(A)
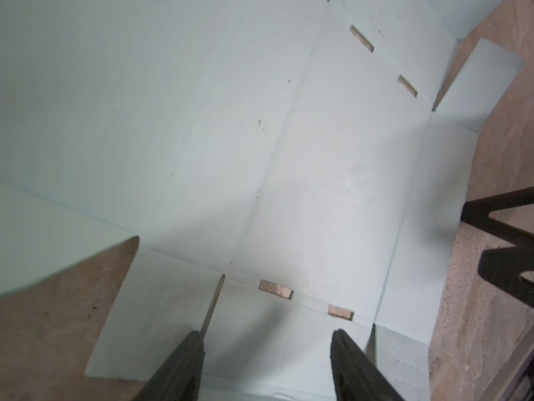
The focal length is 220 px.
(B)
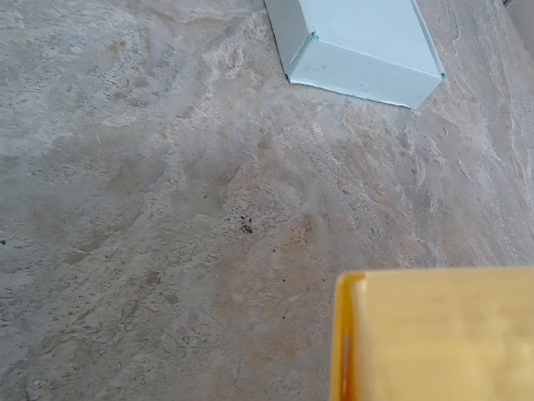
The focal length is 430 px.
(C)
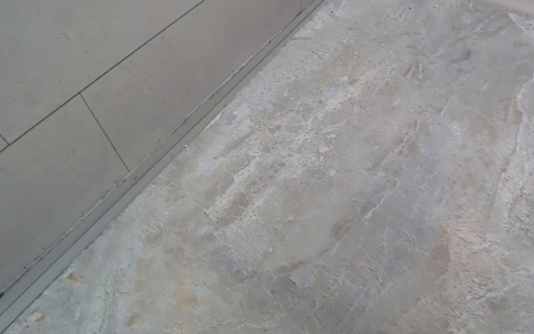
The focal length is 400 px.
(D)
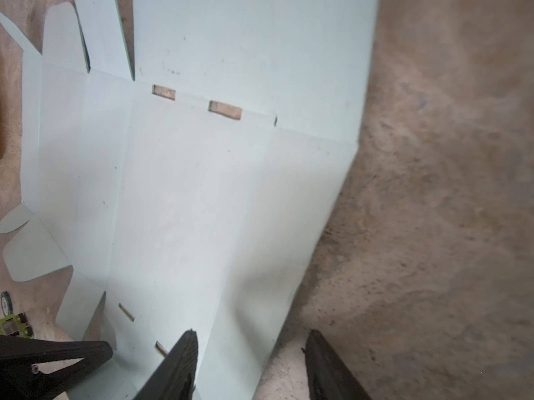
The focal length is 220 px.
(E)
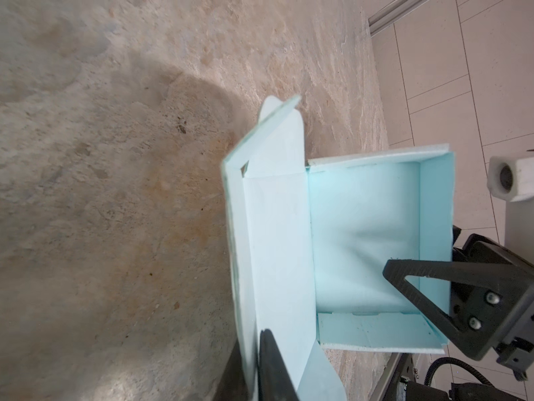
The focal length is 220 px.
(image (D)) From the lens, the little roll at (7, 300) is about 28 centimeters away.
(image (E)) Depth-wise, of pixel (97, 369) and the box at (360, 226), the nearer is pixel (97, 369).
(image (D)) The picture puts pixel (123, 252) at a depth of 14 centimeters.
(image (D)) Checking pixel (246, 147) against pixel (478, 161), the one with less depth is pixel (478, 161).
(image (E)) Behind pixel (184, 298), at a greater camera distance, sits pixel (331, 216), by 9 centimeters.
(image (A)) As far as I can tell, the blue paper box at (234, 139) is 11 centimeters from the camera.
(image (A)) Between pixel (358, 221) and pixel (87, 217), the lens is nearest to pixel (87, 217).
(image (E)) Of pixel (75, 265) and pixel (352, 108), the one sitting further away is pixel (352, 108).
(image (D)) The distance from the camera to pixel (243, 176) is 10 centimeters.
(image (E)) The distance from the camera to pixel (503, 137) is 53 centimeters.
